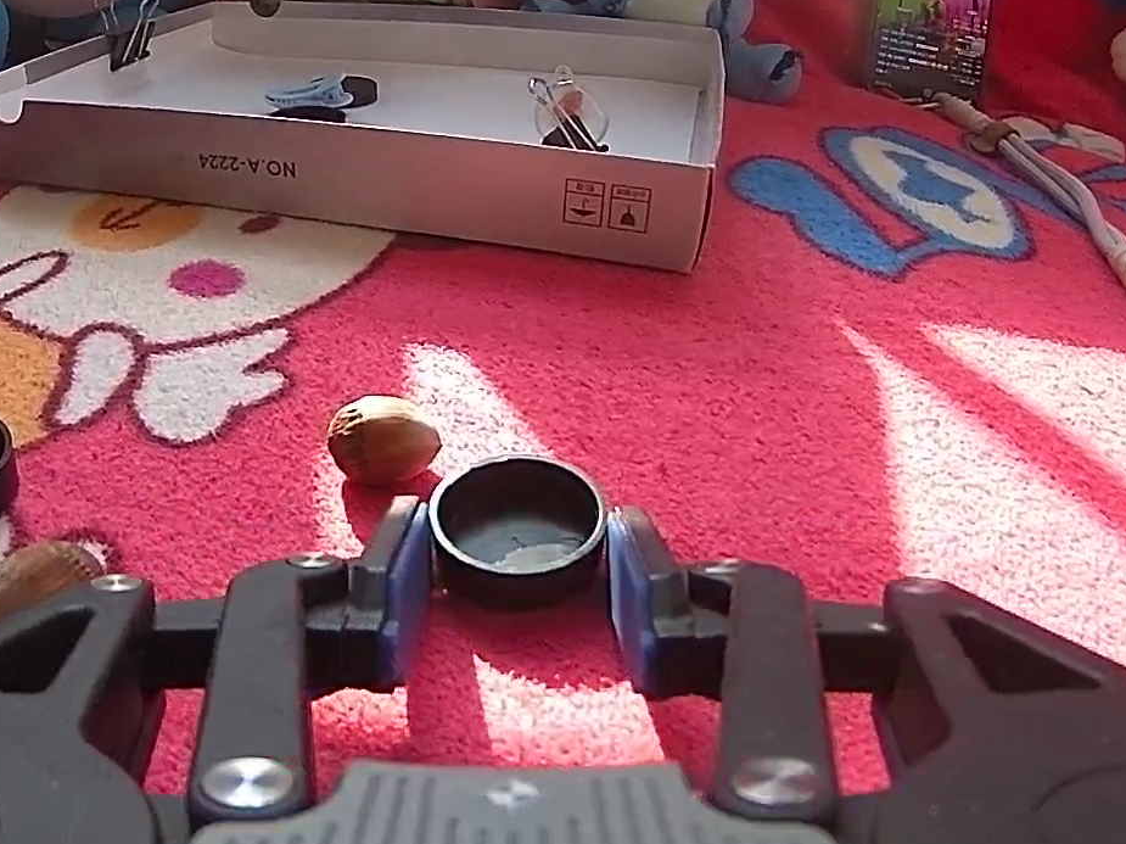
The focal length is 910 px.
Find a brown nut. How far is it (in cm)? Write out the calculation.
Location: (381, 442)
Opposite edges: (342, 472), (418, 409)
Size in the image = sqrt((418 - 342)**2 + (472 - 409)**2) = 99 px
Actual size ~ 2.1 cm
Distance = focal length * actual size / size in the image = 910 * 2.1 / 99 = 19.3 cm
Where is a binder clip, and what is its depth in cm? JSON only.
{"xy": [124, 42], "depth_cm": 41.5}
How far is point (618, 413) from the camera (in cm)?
21.1
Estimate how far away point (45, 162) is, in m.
0.309
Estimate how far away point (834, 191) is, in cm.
33.8
